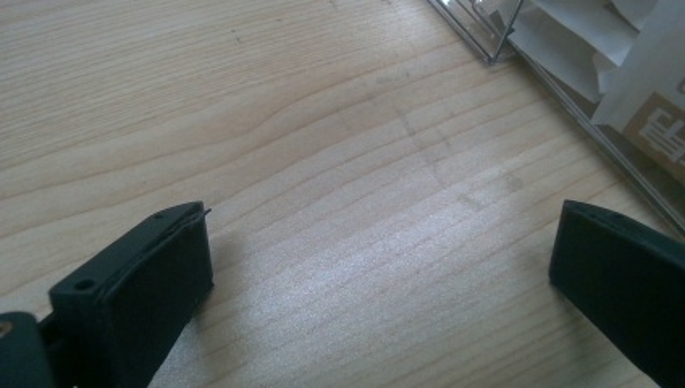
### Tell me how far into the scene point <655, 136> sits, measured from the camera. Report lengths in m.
0.103

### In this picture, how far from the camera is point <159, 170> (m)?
0.117

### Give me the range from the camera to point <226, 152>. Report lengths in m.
0.120

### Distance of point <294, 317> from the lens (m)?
0.099

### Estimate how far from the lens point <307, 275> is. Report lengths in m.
0.103

